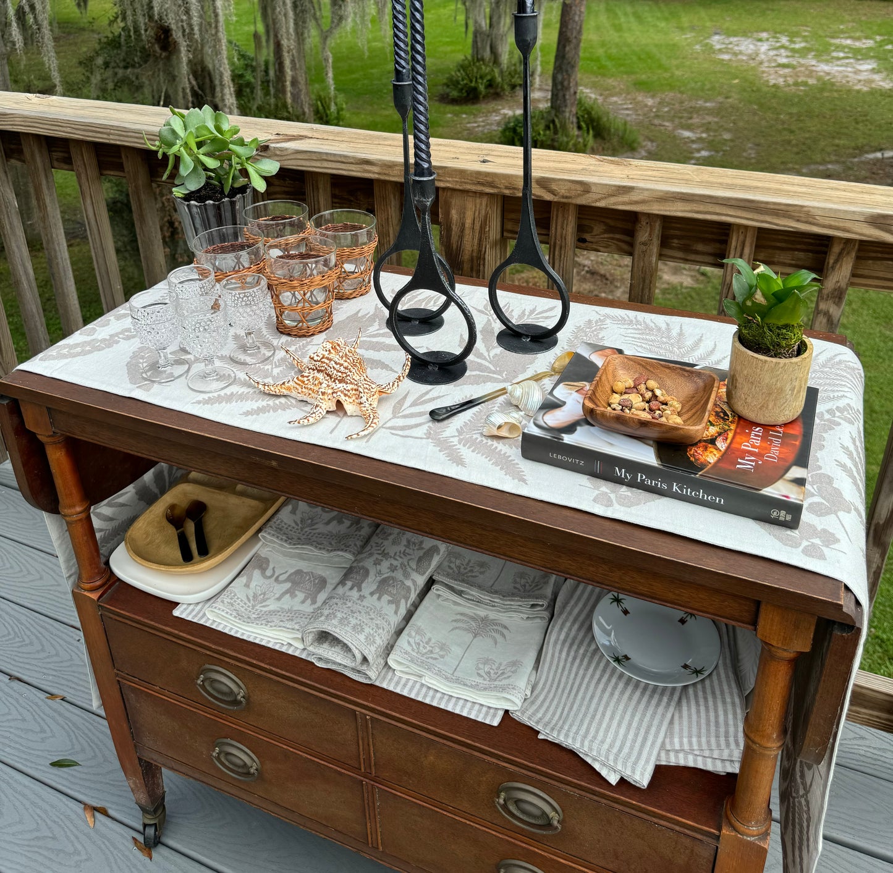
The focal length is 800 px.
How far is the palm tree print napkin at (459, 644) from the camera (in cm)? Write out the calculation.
Opposite edges: (403, 630), (533, 667)
True size: about 19.0 cm
Apparent size = sqrt((533 - 403)^2 + (667 - 630)^2) = 135 px
Depth = focal length * true size / apparent size = 800 * 19.0 / 135 = 112.6 cm
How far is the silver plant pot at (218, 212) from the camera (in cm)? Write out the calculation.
Opposite edges: (177, 212), (253, 189)
True size: about 13.1 cm
Apparent size = sqrt((253 - 177)^2 + (212 - 189)^2) = 79 px
Depth = focal length * true size / apparent size = 800 * 13.1 / 79 = 132.7 cm
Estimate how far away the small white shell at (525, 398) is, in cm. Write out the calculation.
Opposite edges: (508, 386), (538, 408)
True size: about 4.7 cm
Apparent size = sqrt((538 - 508)^2 + (408 - 386)^2) = 37 px
Depth = focal length * true size / apparent size = 800 * 4.7 / 37 = 101.6 cm
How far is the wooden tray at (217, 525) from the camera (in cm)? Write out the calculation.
Opposite edges: (125, 545), (284, 498)
True size: about 28.4 cm
Apparent size = sqrt((284 - 125)^2 + (545 - 498)^2) = 166 px
Depth = focal length * true size / apparent size = 800 * 28.4 / 166 = 136.9 cm
